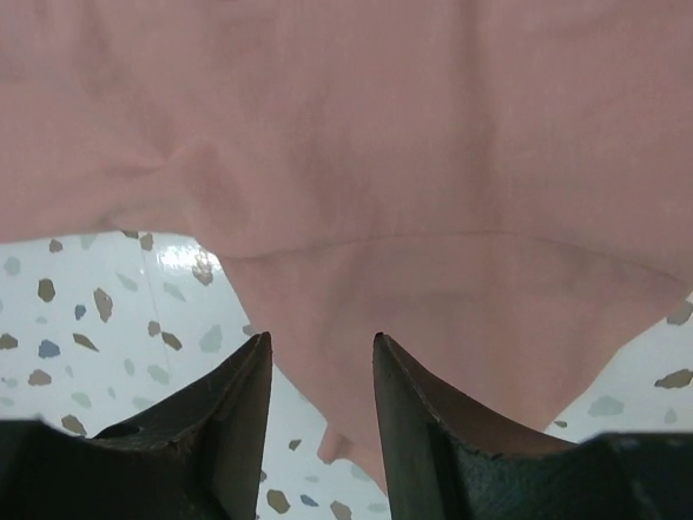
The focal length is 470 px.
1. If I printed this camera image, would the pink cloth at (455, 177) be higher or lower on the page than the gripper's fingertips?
Higher
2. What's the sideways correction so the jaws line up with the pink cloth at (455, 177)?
Right by 0.057m
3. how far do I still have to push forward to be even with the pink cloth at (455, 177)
Approx. 0.082m
